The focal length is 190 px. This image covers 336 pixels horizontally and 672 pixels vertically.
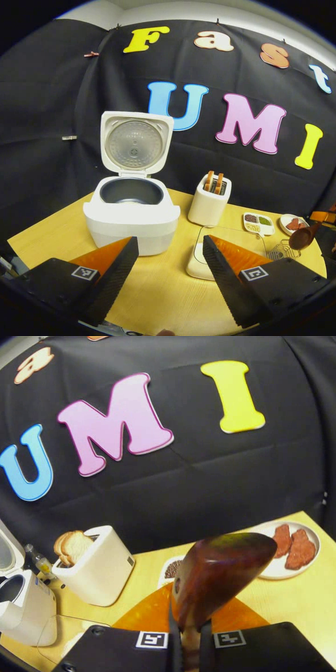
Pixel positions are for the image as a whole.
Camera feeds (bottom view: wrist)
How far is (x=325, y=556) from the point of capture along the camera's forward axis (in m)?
0.280

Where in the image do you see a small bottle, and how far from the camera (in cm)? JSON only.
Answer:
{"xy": [39, 560], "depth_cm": 55.9}

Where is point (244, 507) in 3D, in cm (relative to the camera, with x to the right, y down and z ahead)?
(28.2, 1.2, 63.7)

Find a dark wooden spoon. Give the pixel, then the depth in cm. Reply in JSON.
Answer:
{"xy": [221, 572], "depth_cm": 5.8}

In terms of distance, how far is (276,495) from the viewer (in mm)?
615

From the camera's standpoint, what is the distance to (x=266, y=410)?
0.487m

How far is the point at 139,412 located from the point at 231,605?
23.65 inches

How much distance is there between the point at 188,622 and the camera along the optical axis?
0.073 meters

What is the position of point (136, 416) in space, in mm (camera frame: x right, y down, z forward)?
(-108, -315, 523)

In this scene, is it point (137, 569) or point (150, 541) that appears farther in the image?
point (150, 541)

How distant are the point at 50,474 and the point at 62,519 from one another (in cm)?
21.8

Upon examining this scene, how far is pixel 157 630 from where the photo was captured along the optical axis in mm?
71

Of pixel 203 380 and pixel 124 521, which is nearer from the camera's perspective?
pixel 203 380

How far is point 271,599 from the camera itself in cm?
26.8

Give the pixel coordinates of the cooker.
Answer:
(18,606)

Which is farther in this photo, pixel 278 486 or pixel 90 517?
pixel 90 517

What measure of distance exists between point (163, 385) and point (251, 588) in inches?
26.89

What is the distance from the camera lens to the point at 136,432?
545mm

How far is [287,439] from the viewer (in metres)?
0.522

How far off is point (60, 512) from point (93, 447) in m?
0.337
